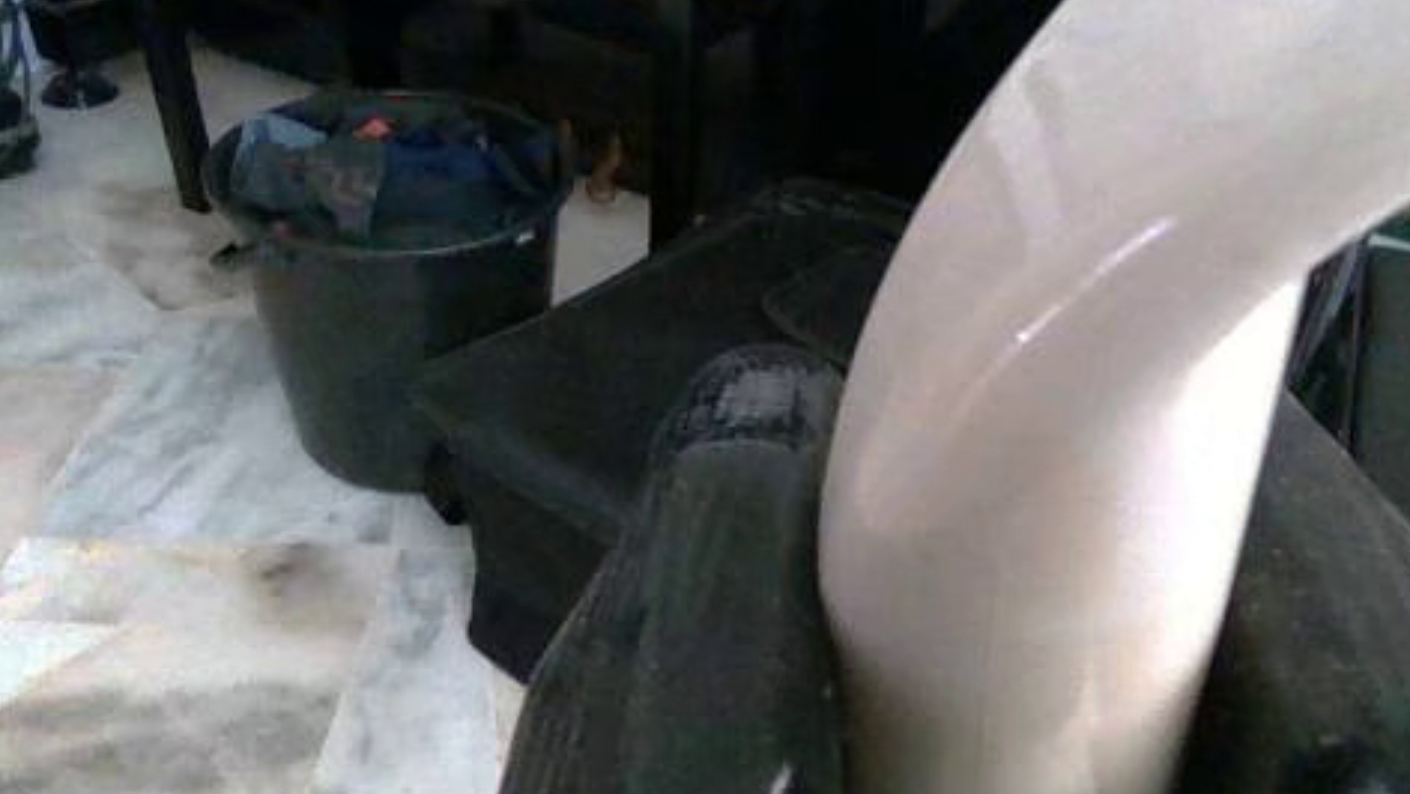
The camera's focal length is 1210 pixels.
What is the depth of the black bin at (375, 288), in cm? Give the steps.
Real size ≈ 24.7 cm
Edge pixels: (266, 330), (554, 222)
Size in pixels = √((554 − 266)² + (330 − 222)²) = 308 px
Depth = focal length × real size ÷ size in pixels = 1210 × 24.7 ÷ 308 = 97.0 cm
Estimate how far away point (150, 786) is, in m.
0.807
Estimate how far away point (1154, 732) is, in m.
0.064
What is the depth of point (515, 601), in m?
0.857
